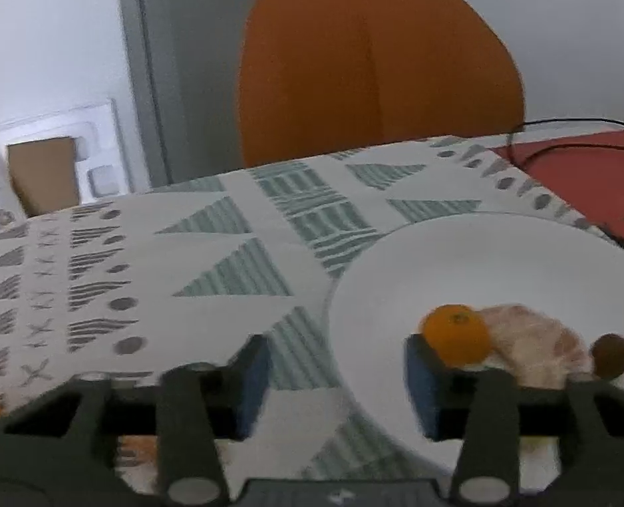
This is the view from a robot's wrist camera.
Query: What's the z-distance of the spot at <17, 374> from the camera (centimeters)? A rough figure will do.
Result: 26 centimeters
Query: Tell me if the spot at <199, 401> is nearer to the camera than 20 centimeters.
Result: Yes
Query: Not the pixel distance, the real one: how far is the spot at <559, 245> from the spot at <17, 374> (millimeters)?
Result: 353 millimeters
